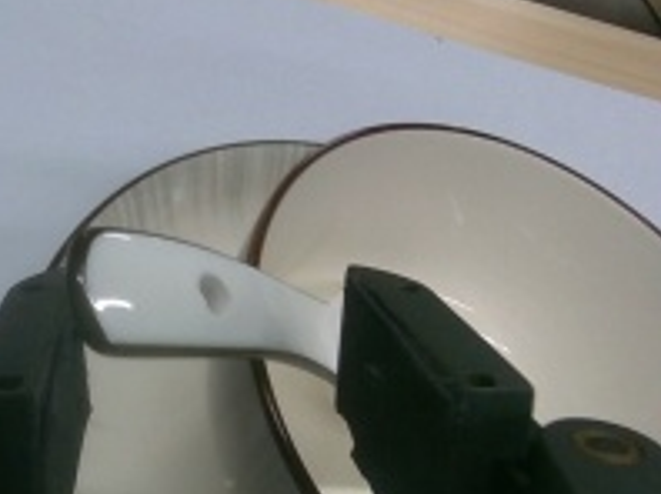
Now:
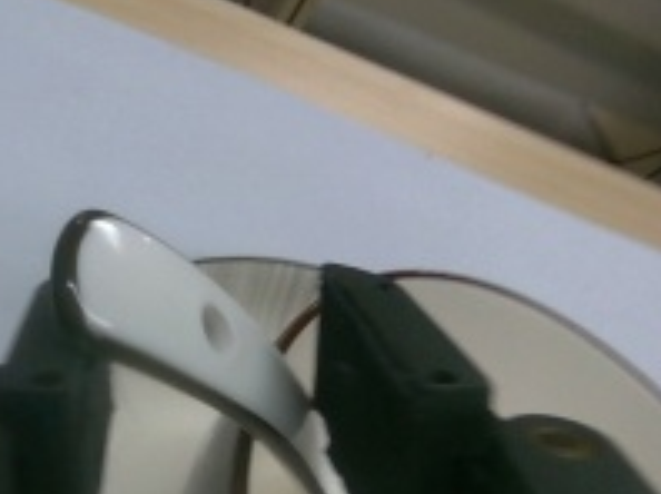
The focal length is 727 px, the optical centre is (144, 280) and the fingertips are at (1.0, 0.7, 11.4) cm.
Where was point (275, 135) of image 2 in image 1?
[287, 36]
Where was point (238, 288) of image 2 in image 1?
[255, 173]
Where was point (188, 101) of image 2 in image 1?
[200, 15]
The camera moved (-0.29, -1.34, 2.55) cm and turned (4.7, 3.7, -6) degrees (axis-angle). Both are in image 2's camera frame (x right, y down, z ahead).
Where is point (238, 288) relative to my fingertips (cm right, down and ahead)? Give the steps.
Match in image 1: (255, 173)
Lens distortion: small
Without the rotation = (255, 173) rotated by (-4.7, -3.7, 6) degrees = (214, 243)
Shift in y = 243 - 288 = -45 px
Pixels from centre = 243 - 280 = -37 px
Depth = (focal length * move down - pixels from centre * move ahead) / shift = (727 * (-1.34) - (-37) * 2.55) / (-45) = (-974.18 - (-94.35)) / (-45) = -879.83 / (-45) = 19.6 cm
Right of the camera = (x - centre x) * depth / focal length = (238 - 144) * 19.6 / 727 = 2.5 cm
Down from the camera = (y - centre y) * depth / focal length = (288 - 280) * 19.6 / 727 = 0.2 cm
Offset = (right, down, depth) - fingertips = (2.5, 0.2, 19.6) - (1.0, 0.7, 11.4) = (1.5, -0.5, 8.2) cm
Between the fingers? no
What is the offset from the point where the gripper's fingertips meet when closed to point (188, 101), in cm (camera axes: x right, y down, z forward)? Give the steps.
Match in image 1: (200, 15)
Lens distortion: small, but the point shifts too little to triangulate reliably
Depth by eye ≈ 27.5 cm
Right of the camera = (x - centre x) * depth / focal length = (188 - 144) * 27.5 / 727 = 1.7 cm
Down from the camera = (y - centre y) * depth / focal length = (101 - 280) * 27.5 / 727 = -6.8 cm
Offset = (right, down, depth) - fingertips = (1.7, -6.8, 27.5) - (1.0, 0.7, 11.4) = (0.7, -7.5, 16.1) cm
Between the fingers? no
